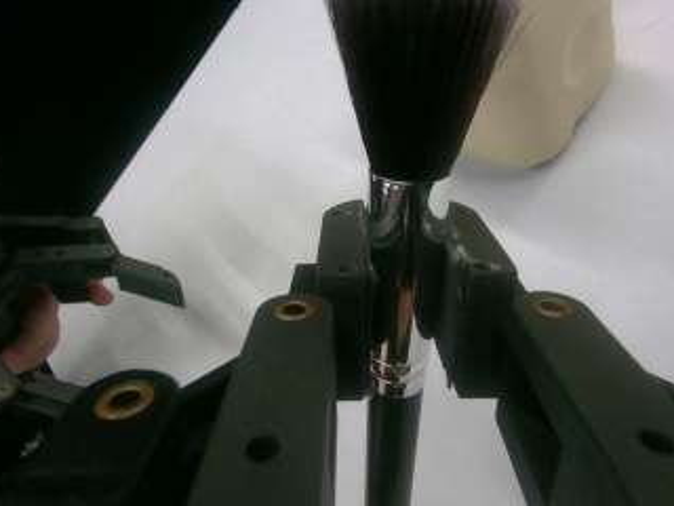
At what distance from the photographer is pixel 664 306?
17.0 centimetres

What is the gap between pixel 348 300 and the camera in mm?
80

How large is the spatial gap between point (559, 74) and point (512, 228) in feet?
0.236

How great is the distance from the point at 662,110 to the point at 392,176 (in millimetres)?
188

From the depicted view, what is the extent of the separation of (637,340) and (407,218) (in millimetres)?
142

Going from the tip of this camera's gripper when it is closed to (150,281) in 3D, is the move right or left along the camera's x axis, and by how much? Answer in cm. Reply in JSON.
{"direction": "left", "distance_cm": 11.6}

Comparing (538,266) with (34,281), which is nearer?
(538,266)

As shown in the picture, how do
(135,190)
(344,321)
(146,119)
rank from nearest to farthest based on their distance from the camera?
(344,321)
(135,190)
(146,119)

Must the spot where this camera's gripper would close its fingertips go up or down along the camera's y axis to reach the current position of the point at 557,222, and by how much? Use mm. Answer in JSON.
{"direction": "up", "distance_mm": 21}

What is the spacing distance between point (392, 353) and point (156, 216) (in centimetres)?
35.5

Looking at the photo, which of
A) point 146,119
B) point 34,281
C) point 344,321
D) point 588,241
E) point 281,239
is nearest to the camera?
point 344,321

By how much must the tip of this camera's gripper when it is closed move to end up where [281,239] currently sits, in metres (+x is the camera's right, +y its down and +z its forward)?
(-0.052, -0.016, 0.196)

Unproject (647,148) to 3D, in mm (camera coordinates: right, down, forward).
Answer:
(139, -47, 196)

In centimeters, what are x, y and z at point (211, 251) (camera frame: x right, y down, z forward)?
(-9.2, -0.1, 34.3)

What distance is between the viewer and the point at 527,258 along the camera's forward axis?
0.684 feet

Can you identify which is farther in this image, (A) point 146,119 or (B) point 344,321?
(A) point 146,119

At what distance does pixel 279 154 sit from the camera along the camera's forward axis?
34.3 cm

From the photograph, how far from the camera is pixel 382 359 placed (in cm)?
9.7

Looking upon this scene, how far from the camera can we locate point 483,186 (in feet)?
0.776

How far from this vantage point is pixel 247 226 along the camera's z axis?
332 mm

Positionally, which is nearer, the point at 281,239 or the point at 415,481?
the point at 415,481

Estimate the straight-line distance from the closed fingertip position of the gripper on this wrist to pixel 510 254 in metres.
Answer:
0.123

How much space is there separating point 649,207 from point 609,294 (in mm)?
42

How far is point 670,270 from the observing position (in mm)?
174

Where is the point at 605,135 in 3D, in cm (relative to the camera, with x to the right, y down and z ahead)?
(12.8, -5.6, 20.9)

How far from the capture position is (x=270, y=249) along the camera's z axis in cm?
30.9
